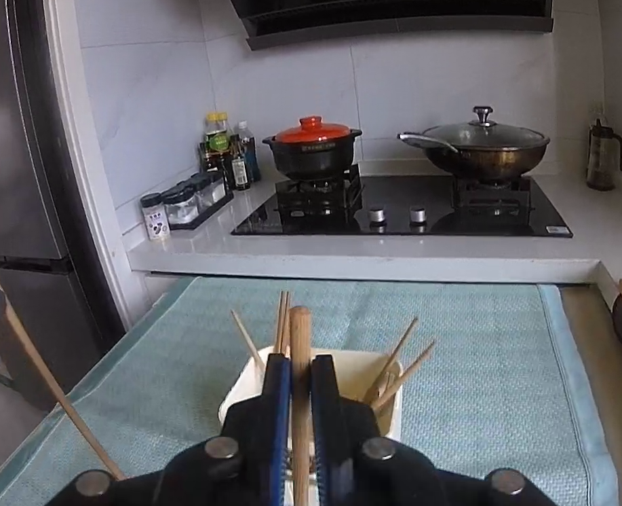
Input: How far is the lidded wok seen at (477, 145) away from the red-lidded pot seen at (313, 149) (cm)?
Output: Around 38.1 cm.
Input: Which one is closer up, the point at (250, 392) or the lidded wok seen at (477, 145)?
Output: The point at (250, 392).
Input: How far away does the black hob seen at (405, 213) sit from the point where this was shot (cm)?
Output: Around 94.3 cm.
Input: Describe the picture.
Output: A black gripper is over a pale container with wooden sticks in a kitchen, with a cooktop holding two covered pans behind it.
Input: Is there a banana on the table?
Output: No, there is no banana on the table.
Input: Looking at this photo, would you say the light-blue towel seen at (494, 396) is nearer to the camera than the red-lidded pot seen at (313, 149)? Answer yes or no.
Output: Yes.
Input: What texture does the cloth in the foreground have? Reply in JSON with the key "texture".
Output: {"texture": "woven"}
